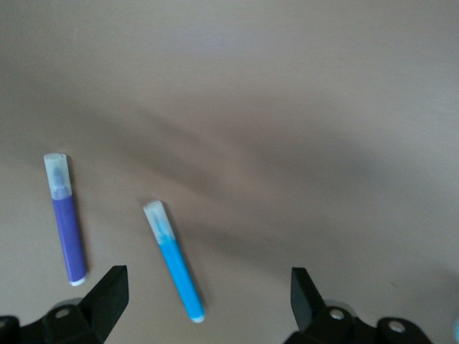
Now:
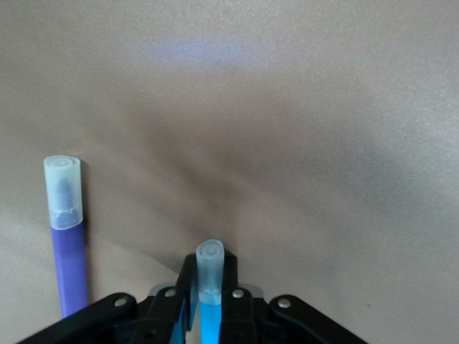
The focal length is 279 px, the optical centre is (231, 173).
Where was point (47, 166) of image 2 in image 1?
[46, 159]
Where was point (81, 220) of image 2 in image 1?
[71, 193]
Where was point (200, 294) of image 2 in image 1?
[150, 236]
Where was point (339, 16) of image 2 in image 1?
[198, 58]
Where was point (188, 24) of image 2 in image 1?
[116, 69]
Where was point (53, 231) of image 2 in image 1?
[53, 201]
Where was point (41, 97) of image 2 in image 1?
[39, 118]
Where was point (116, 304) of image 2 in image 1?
on the gripper
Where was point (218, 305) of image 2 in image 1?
[162, 243]
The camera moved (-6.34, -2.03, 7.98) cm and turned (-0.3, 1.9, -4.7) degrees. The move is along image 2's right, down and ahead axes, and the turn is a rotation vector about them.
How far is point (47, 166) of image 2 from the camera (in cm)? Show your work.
Match in image 1: (46, 159)
Lens distortion: small
Corrected for the turn = (46, 159) rotated by (0.3, -1.9, 4.7) degrees = (34, 141)
Shift in y = 141 - 166 = -25 px
Pixels from centre = 141 - 173 = -32 px
Depth = (focal length × move down - pixels from centre × move ahead) / shift = (279 × (-2.03) - (-32) × 7.98) / (-25) = (-566.37 - (-255.36)) / (-25) = -311.01 / (-25) = 12.4 cm
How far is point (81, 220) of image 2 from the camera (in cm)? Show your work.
Match in image 1: (71, 193)
Lens distortion: small
Corrected for the turn = (71, 193) rotated by (0.3, -1.9, 4.7) degrees = (57, 178)
Shift in y = 178 - 220 = -42 px
Pixels from centre = 178 - 173 = 5 px
Depth = (focal length × move down - pixels from centre × move ahead) / shift = (279 × (-2.03) - 5 × 7.98) / (-42) = (-566.37 - 39.9) / (-42) = -606.27 / (-42) = 14.4 cm
